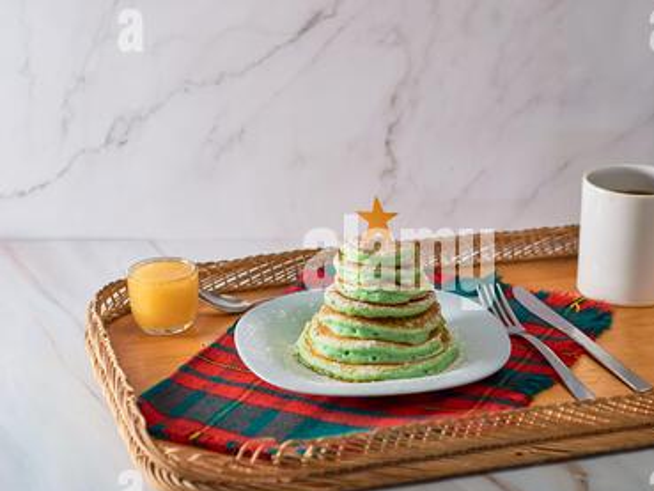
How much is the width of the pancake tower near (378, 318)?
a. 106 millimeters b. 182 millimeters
a
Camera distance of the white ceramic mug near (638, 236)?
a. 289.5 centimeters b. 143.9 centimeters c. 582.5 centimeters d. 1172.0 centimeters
b
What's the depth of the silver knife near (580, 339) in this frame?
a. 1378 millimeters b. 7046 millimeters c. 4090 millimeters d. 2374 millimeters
a
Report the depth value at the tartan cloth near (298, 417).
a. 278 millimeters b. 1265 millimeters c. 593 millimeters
b
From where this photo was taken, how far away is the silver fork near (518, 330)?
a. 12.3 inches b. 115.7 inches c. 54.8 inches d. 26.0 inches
c
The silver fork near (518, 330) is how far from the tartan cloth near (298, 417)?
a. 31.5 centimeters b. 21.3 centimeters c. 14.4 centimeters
b
